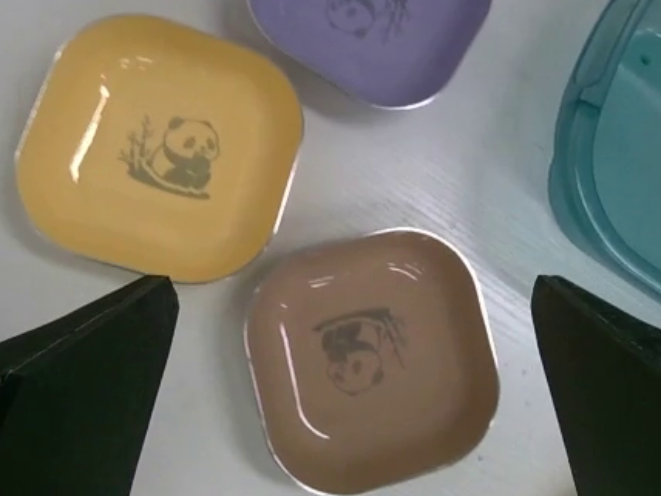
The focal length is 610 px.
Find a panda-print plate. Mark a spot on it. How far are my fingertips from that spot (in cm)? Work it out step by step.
Where the fingertips would meet: at (351, 288), depth ~ 14.9 cm
Panda-print plate: at (162, 136), depth ~ 36.9 cm
Forward = object depth - fingertip depth = 36.9 - 14.9 = 22.0 cm
Right of the fingertips ~ -12.4 cm
Down from the fingertips ~ -6.8 cm
Straight-line distance = sqrt(forward**2 + right**2 + down**2) = sqrt(22.0**2 + (-12.4)**2 + (-6.8)**2) = 26.2 cm
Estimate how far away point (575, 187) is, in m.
0.34
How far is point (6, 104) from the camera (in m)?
0.35
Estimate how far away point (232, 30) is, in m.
0.39
